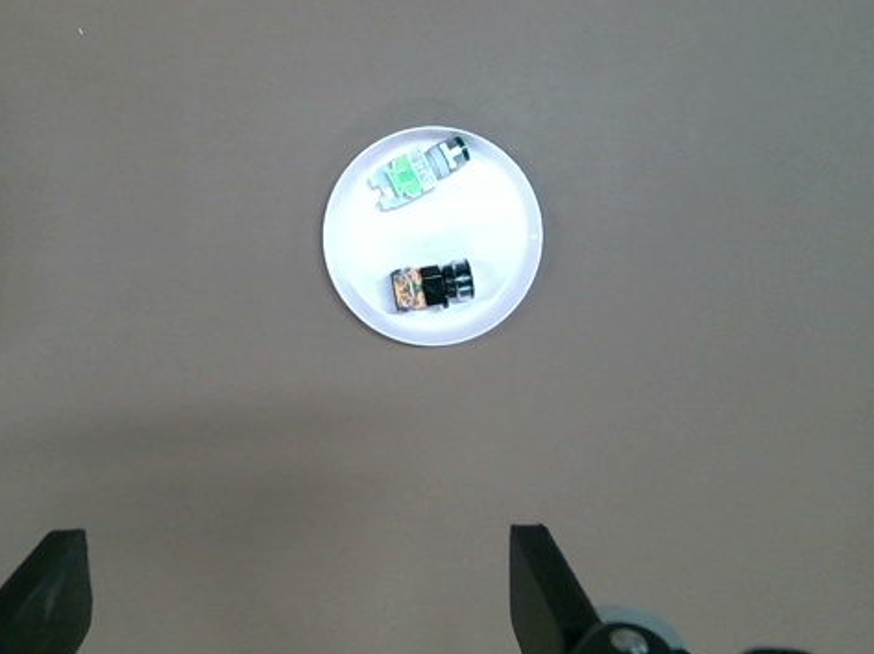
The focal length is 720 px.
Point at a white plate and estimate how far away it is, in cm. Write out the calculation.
Pixel: (479, 217)
Edge pixels: (324, 235), (542, 235)
Size in the image = 542 − 324 = 218 px
Physical size ≈ 18.4 cm
Distance from the camera = focal length × physical size ÷ size in the image = 720 × 18.4 ÷ 218 = 60.8 cm
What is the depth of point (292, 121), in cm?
61.9
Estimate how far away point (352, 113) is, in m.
0.618
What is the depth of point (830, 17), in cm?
60.6
